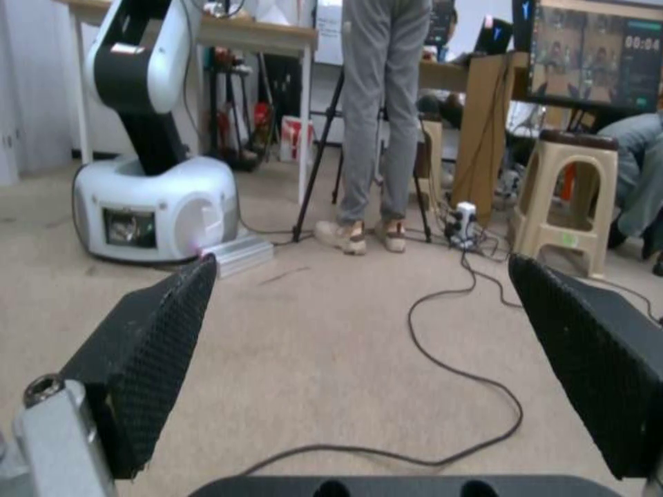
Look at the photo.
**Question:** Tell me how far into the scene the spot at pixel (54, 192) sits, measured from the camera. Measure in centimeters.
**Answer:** 153.0

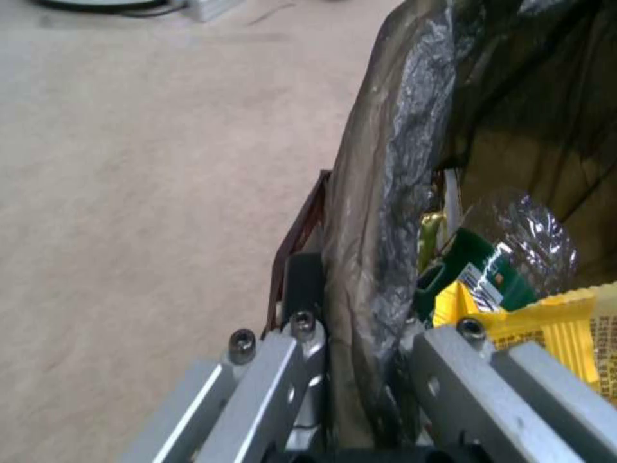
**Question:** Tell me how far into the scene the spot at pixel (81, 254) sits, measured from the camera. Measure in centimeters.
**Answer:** 47.7

